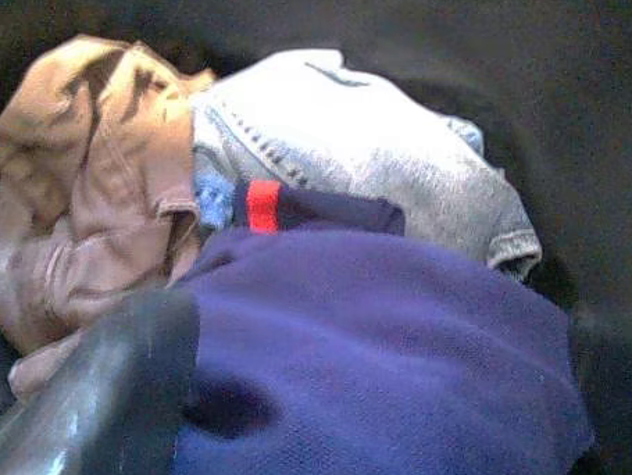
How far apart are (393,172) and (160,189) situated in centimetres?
10.9

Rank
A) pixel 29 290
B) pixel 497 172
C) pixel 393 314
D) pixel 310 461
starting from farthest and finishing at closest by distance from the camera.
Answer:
pixel 497 172 > pixel 29 290 > pixel 393 314 > pixel 310 461

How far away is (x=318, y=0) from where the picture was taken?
26.5 centimetres

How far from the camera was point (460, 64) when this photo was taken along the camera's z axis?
0.265 m

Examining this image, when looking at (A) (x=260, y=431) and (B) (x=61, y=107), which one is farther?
(B) (x=61, y=107)

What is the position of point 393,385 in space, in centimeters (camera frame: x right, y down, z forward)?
(1.4, 2.8, 10.4)

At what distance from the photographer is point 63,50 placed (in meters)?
0.233

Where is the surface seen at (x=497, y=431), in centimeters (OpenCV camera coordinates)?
(3.4, 3.6, 10.2)

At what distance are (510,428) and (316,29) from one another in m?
0.224

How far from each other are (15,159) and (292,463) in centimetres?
19.4

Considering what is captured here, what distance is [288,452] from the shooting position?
0.092m

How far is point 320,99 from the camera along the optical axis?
0.278 m

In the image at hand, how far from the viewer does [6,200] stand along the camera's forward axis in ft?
0.769

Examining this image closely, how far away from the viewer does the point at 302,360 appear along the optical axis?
109mm

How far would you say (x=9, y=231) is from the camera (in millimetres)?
234

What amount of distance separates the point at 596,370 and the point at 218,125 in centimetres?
19.8

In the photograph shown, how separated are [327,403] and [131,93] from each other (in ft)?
0.598

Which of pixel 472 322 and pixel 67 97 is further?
pixel 67 97

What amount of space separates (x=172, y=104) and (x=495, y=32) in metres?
0.142

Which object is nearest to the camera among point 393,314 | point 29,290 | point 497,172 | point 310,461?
point 310,461

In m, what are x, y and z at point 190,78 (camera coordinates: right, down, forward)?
(-0.061, -0.078, 0.282)

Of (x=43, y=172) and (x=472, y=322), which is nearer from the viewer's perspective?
(x=472, y=322)

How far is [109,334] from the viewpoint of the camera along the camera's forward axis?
0.246 ft
